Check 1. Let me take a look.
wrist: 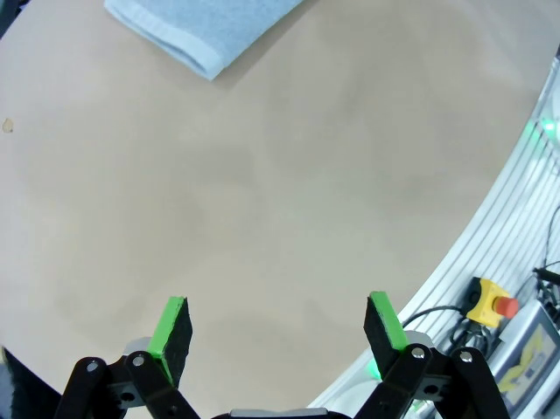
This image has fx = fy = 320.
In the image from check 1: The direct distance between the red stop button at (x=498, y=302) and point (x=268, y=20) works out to 0.576 meters.
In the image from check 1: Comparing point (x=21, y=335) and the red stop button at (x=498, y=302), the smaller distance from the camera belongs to point (x=21, y=335).
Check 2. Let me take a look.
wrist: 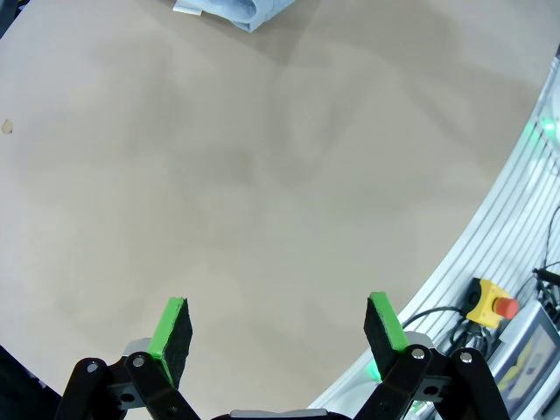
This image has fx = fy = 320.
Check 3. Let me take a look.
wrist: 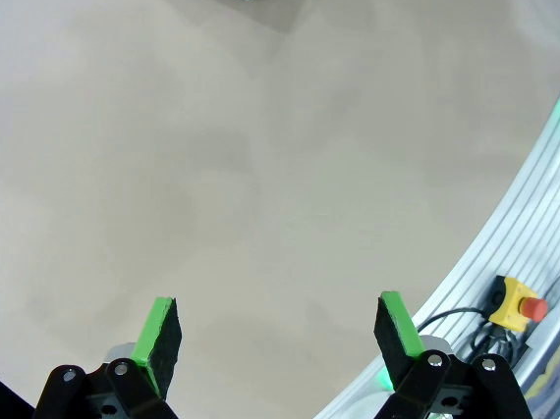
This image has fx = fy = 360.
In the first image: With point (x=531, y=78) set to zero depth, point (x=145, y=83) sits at -0.072 meters.
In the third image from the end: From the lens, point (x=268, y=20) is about 0.281 meters away.
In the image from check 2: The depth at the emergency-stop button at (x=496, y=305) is 0.472 meters.
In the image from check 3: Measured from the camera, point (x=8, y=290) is 0.283 meters away.
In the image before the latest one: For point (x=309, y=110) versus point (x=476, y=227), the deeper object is point (x=476, y=227).
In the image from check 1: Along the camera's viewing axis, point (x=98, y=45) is 0.258 meters out.
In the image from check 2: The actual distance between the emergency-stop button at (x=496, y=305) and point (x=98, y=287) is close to 0.621 meters.
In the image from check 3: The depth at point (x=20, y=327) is 0.290 meters.
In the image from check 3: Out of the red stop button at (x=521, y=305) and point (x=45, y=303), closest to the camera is point (x=45, y=303).
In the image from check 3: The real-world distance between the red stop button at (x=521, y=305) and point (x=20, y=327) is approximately 0.694 meters.
